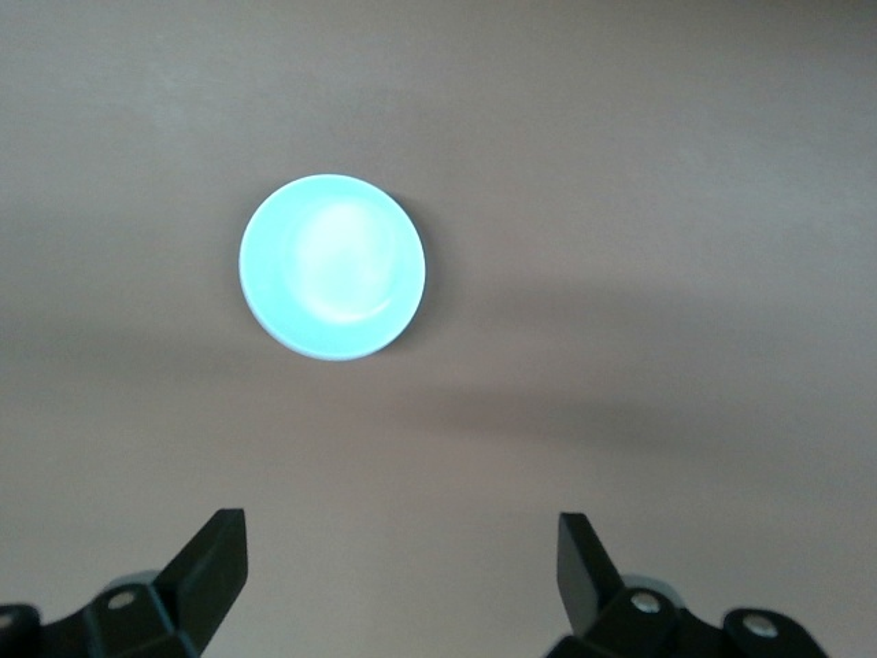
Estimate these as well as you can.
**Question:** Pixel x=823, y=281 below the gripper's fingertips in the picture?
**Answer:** No.

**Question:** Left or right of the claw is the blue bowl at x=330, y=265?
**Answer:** left

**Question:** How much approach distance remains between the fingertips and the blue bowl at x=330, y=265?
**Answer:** About 0.224 m along the axis.

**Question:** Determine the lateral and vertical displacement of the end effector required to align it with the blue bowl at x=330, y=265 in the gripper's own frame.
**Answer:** You'd move 0.066 m left and 0.081 m up.

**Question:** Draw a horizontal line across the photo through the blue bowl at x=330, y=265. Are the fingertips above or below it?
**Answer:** In the photo, the fingertips are below the blue bowl at x=330, y=265.

